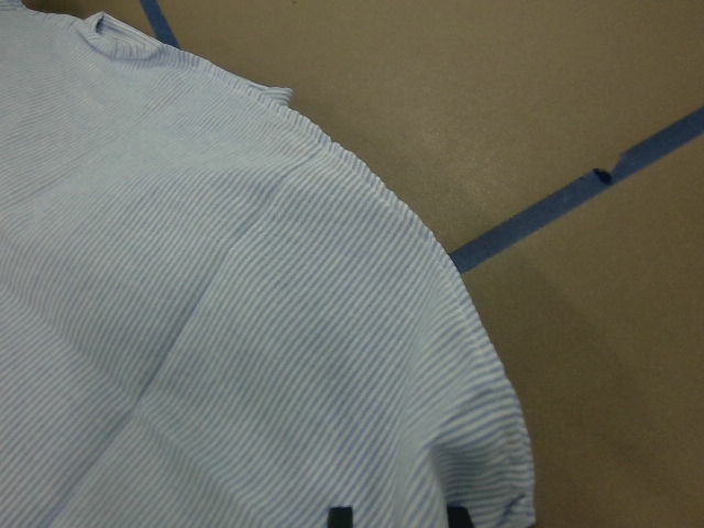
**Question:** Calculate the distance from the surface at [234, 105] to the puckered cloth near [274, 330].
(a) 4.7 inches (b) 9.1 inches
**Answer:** (a) 4.7 inches

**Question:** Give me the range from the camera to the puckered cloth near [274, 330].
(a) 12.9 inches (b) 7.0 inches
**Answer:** (b) 7.0 inches

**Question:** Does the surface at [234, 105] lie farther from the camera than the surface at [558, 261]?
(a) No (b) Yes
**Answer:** (b) Yes

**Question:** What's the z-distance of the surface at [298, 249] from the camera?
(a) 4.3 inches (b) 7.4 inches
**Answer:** (b) 7.4 inches

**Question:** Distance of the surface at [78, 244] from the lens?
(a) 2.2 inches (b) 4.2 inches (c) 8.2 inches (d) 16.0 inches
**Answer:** (c) 8.2 inches

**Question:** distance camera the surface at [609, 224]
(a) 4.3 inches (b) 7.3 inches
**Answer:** (b) 7.3 inches

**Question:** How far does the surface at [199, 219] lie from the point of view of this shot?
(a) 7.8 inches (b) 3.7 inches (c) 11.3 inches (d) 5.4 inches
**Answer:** (a) 7.8 inches

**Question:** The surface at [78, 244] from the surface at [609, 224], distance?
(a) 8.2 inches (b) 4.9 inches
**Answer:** (a) 8.2 inches

